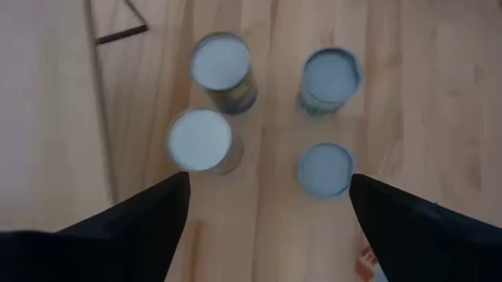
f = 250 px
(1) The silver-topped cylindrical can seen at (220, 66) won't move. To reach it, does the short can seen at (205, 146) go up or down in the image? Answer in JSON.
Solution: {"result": "up"}
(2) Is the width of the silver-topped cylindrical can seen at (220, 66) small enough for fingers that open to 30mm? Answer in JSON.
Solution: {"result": false}
